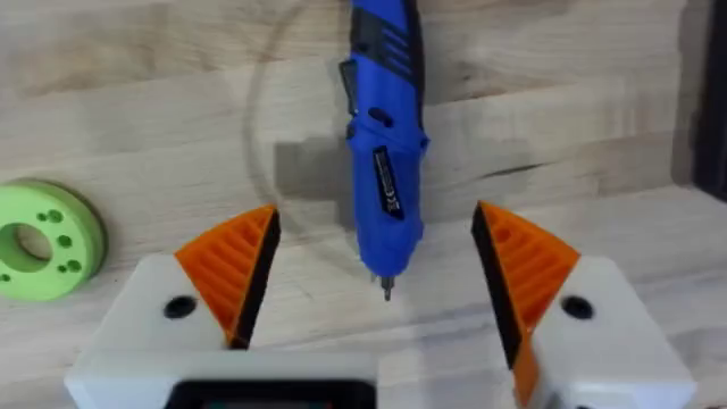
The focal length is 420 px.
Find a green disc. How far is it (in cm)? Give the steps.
Location: (39, 206)
Edge pixels: (52, 184), (52, 299)
Size in pixels = 299 - 184 = 115 px
Real size ≈ 8.4 cm
Distance from the camera = focal length * real size / size in pixels = 420 * 8.4 / 115 = 30.7 cm
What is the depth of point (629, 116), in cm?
31.2
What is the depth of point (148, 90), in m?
0.285
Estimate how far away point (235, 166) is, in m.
0.303
